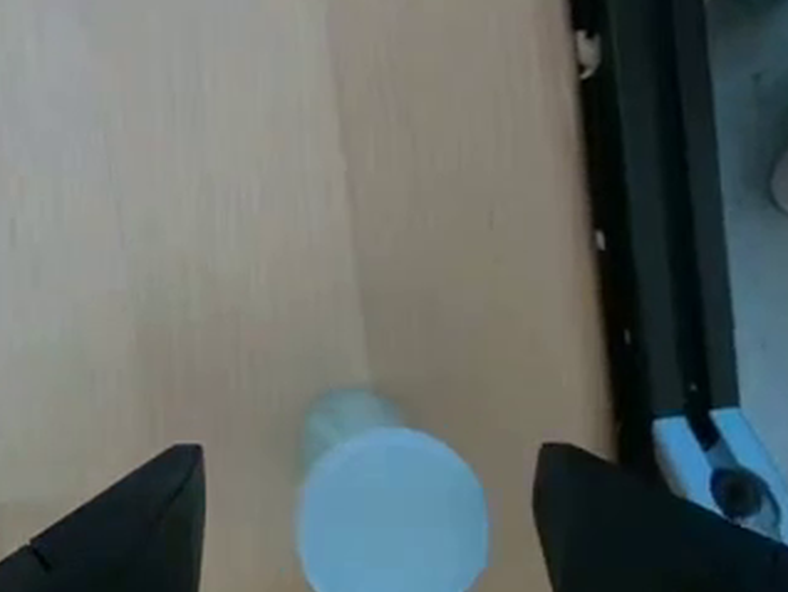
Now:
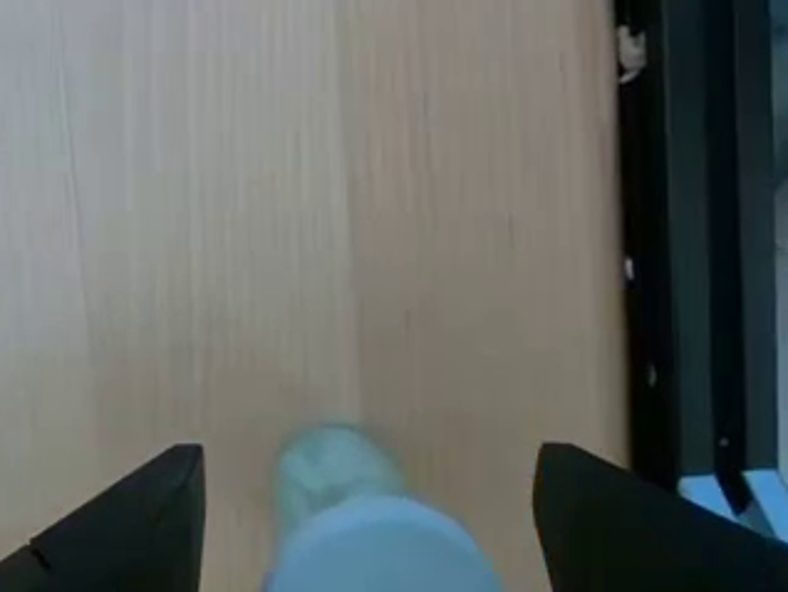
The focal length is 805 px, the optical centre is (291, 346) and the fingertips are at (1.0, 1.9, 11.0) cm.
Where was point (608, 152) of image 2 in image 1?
[573, 141]
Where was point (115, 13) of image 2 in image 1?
[142, 48]
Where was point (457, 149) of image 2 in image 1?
[440, 146]
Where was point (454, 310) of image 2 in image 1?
[446, 285]
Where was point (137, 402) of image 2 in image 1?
[179, 377]
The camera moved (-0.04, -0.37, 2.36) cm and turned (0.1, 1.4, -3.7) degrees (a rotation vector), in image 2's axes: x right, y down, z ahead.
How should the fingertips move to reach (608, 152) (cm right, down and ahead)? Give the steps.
Match in image 1: (573, 141)
Lens distortion: small
With the camera's turn undone = (573, 141) rotated by (-0.1, -1.4, 3.7) degrees = (563, 162)
Disparity in x = 563 - 608 = -45 px
Pixels from centre = 563 - 291 = 272 px
Depth = (focal length * move right - pixels from centre * move ahead) / disparity = (805 * (-0.04) - 272 * 2.36) / (-45) = (-32.2 - 641.92) / (-45) = -674.12 / (-45) = 15.0 cm
Right of the camera = (x - centre x) * depth / focal length = (608 - 291) * 15.0 / 805 = 5.9 cm
Down from the camera = (y - centre y) * depth / focal length = (152 - 346) * 15.0 / 805 = -3.6 cm
Offset = (right, down, depth) - fingertips = (5.9, -3.6, 15.0) - (1.0, 1.9, 11.0) = (4.9, -5.5, 4.0) cm
Is that point where the fingertips would close? no
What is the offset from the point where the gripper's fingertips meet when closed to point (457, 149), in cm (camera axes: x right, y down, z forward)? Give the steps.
Match in image 1: (440, 146)
Lens distortion: small
With the camera's turn undone = (440, 146) rotated by (-0.1, -1.4, 3.7) degrees = (432, 158)
Disparity in x = 432 - 457 = -25 px
Pixels from centre = 432 - 291 = 141 px
Depth = (focal length * move right - pixels from centre * move ahead) / disparity = (805 * (-0.04) - 141 * 2.36) / (-25) = (-32.2 - 332.76) / (-25) = -364.96 / (-25) = 14.6 cm
Right of the camera = (x - centre x) * depth / focal length = (457 - 291) * 14.6 / 805 = 3.0 cm
Down from the camera = (y - centre y) * depth / focal length = (149 - 346) * 14.6 / 805 = -3.6 cm
Offset = (right, down, depth) - fingertips = (3.0, -3.6, 14.6) - (1.0, 1.9, 11.0) = (2.0, -5.5, 3.6) cm
Is that point where the fingertips would close? no
